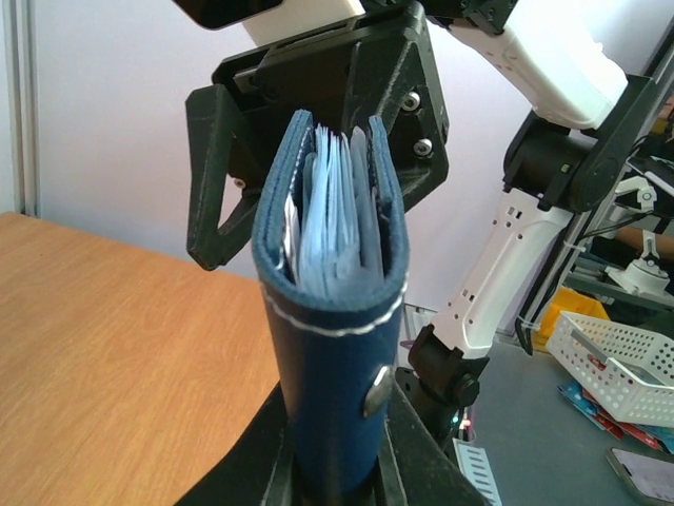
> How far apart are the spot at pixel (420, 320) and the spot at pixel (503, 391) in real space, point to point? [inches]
Around 8in.
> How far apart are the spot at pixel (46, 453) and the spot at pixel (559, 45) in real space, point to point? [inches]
Around 23in.
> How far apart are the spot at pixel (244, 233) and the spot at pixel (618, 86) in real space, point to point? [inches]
Around 14in.
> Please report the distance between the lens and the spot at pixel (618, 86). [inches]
Around 14in.
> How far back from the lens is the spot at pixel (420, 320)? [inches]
Around 32in.
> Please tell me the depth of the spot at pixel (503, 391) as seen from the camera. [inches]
Around 27in.
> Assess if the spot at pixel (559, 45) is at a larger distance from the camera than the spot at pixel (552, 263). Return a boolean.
False
